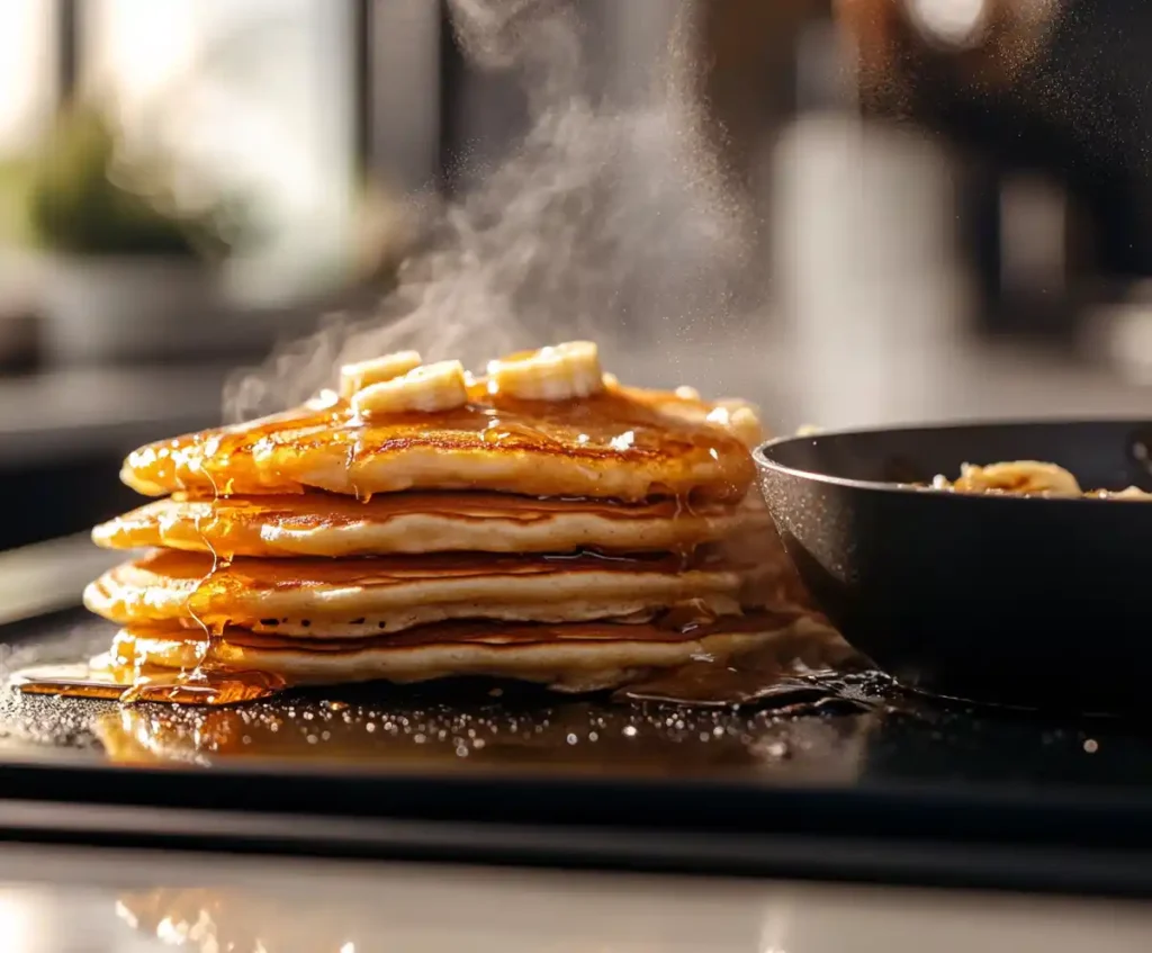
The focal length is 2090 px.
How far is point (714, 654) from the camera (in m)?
0.41
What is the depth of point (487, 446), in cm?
41.4
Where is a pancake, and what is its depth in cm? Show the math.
Position in the image: (455, 654)
Edge pixels: (98, 659), (795, 625)
Size in the image = √((795 − 98)² + (659 − 625)²) = 698 px
Real size ≈ 13.7 cm
Distance = focal length × real size / size in the image = 2090 × 13.7 / 698 = 41.0 cm
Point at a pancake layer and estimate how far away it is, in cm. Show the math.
Position in the image: (406, 591)
Edge pixels: (84, 596), (762, 577)
Size in the image = √((762 − 84)² + (596 − 577)²) = 678 px
Real size ≈ 13.5 cm
Distance = focal length × real size / size in the image = 2090 × 13.5 / 678 = 41.6 cm
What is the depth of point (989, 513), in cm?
36.1
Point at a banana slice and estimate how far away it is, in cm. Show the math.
Position in the image: (1017, 478)
Edge pixels: (952, 484), (1078, 484)
Size in the image = 1078 − 952 = 126 px
Real size ≈ 2.7 cm
Distance = focal length × real size / size in the image = 2090 × 2.7 / 126 = 44.8 cm
